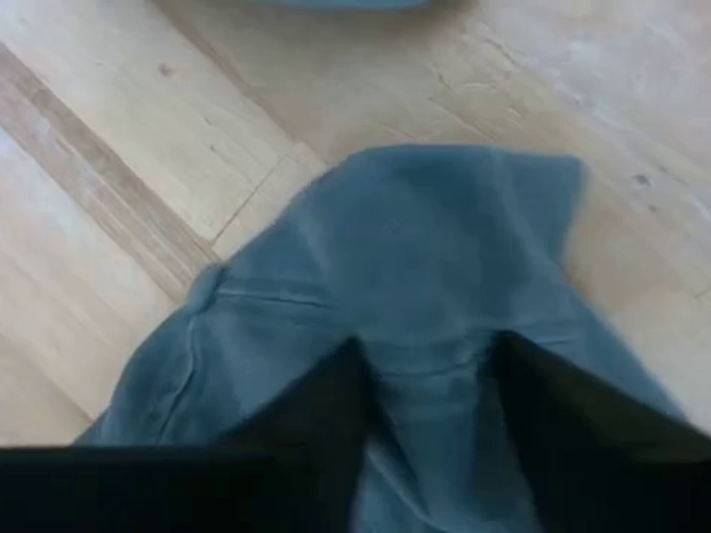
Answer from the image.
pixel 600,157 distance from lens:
12.3 centimeters.
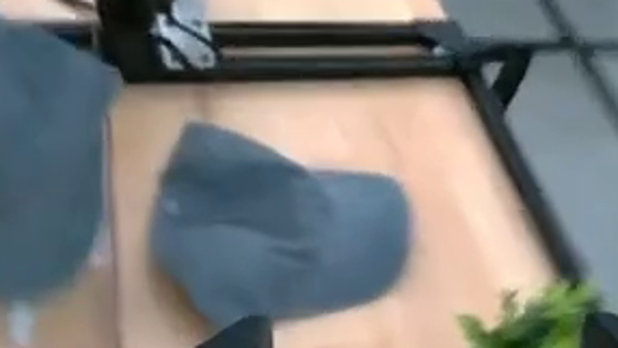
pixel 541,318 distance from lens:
44.6 centimeters.
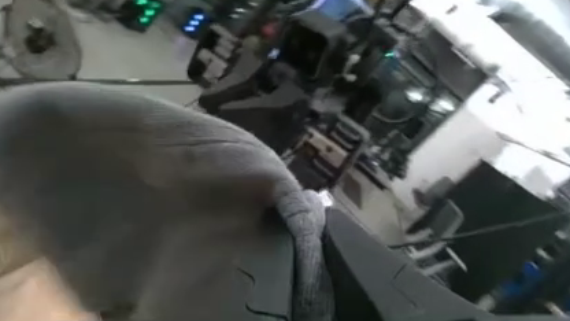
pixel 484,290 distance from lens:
417.5 centimeters.
